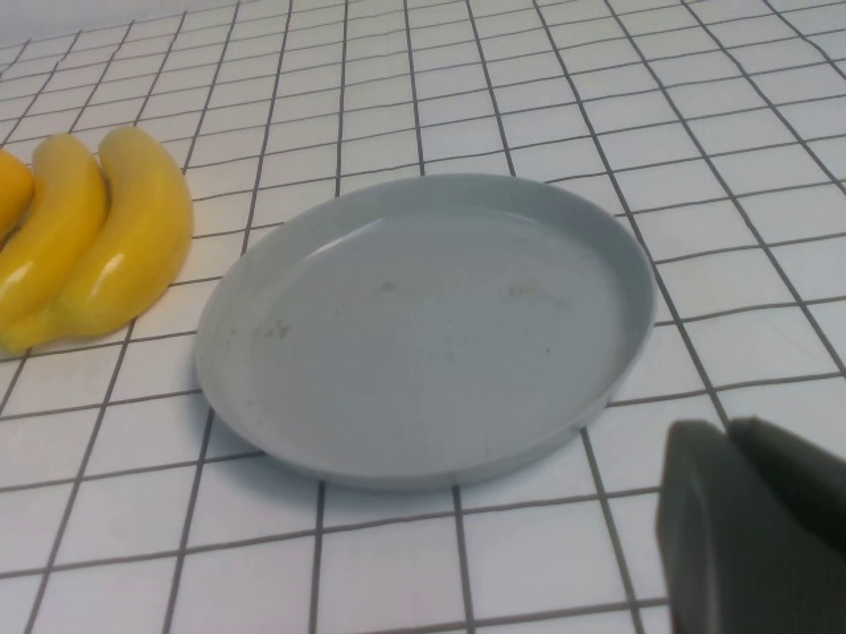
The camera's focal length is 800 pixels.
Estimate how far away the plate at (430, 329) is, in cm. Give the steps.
True span ~ 19.0 cm
Edge pixels: (197, 368), (654, 296)
Span in pixels = sqrt((654 - 197)**2 + (368 - 296)**2) = 463 px
Depth = focal length * true span / span in pixels = 800 * 19.0 / 463 = 32.8 cm
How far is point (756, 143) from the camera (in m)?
0.421
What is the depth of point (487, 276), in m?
0.373
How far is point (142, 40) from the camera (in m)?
0.708
